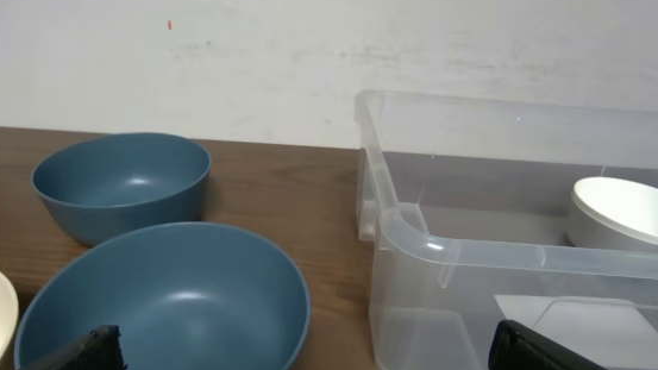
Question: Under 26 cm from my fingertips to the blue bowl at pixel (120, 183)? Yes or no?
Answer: No

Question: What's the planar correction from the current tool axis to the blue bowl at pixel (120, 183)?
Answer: Left 21.4 cm / down 10.7 cm

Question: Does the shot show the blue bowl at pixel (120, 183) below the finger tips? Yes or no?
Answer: No

